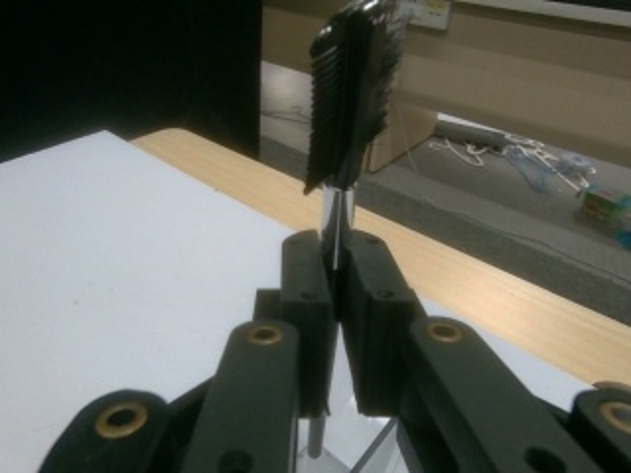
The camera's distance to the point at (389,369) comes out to 3.1 inches.
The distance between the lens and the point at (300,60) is 70.5 inches.
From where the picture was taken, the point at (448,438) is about 2.2 inches away.
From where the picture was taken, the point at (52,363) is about 9.5 inches away.
